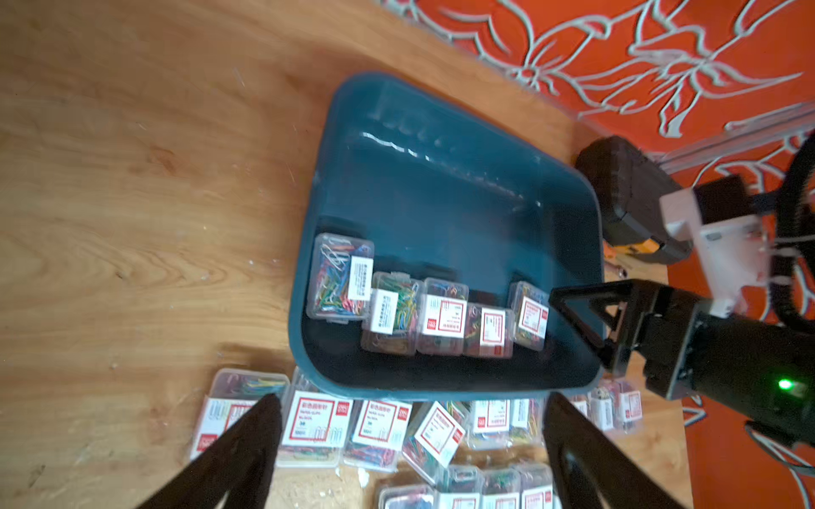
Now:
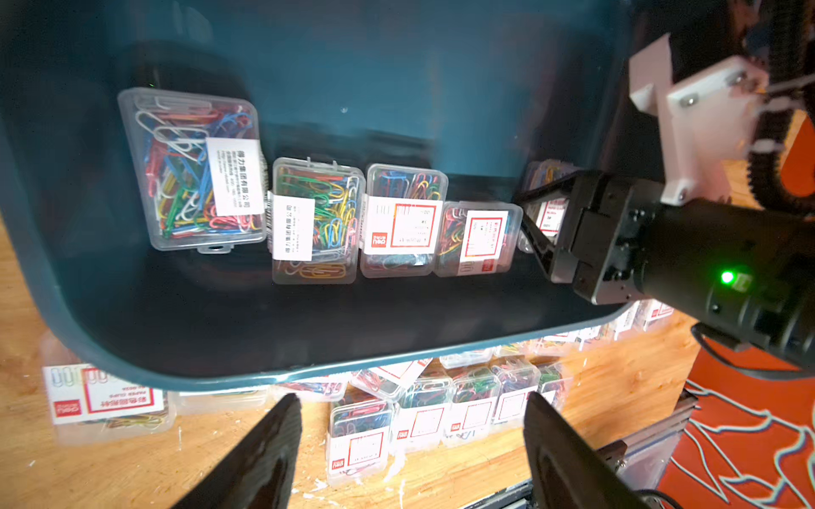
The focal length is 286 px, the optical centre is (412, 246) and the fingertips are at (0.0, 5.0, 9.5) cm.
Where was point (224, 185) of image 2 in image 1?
[354, 281]
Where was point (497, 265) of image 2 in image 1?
[504, 351]
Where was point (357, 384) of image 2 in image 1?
[406, 458]
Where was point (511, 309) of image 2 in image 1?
[518, 384]
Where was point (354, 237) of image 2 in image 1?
[414, 323]
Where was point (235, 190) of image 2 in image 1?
[359, 285]
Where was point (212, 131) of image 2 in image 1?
[352, 254]
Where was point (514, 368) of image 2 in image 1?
[529, 465]
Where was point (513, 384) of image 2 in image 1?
[530, 482]
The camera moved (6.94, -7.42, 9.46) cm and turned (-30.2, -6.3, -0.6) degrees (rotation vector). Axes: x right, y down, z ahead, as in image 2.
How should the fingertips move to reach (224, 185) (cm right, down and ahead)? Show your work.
Match in image 1: (354, 281)
Lens distortion: small
Corrected for the turn = (354, 281) rotated by (30.2, 6.3, 0.6) degrees = (384, 123)
Shift in x = 384 - 224 = 160 px
Pixels from centre = 384 - 412 = -28 px
Depth = (focal length * move right - pixels from centre * move ahead) / shift = (286 * 6.94 - (-28) * 9.46) / 160 = (1984.84 - (-264.88)) / 160 = 2249.72 / 160 = 14.1 cm
Right of the camera ≈ -9.3 cm
Down from the camera ≈ -2.8 cm
Offset = (right, down, depth) - fingertips = (-9.3, -2.8, 14.1) - (0.0, 5.0, 9.5) = (-9.3, -7.8, 4.6) cm
Between the fingers? no
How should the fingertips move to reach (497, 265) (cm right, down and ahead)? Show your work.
Match in image 1: (504, 351)
Lens distortion: small, but non-square pixels can throw off triangulation
Depth by eye ≈ 22.5 cm
Right of the camera = (x - centre x) * depth / focal length = (497 - 412) * 22.5 / 286 = 6.7 cm
Down from the camera = (y - centre y) * depth / focal length = (265 - 246) * 22.5 / 286 = 1.5 cm
Offset = (right, down, depth) - fingertips = (6.7, 1.5, 22.5) - (0.0, 5.0, 9.5) = (6.7, -3.5, 13.0) cm
Between the fingers? no
